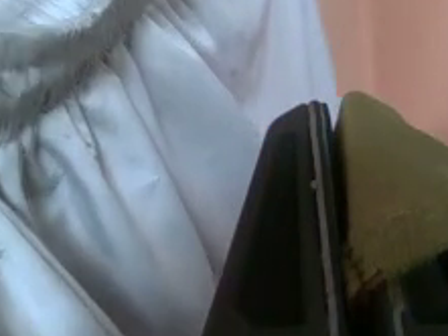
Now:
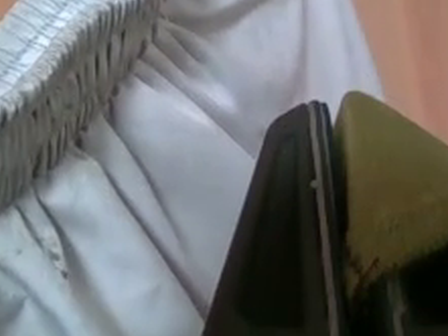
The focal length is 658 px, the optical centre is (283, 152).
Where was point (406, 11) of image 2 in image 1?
out of view
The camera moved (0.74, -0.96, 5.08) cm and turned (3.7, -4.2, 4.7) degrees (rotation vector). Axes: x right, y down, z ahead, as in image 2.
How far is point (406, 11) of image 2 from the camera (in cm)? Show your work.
Same point in image 1: out of view, so can't triangulate
Depth by eye ≈ 56.6 cm
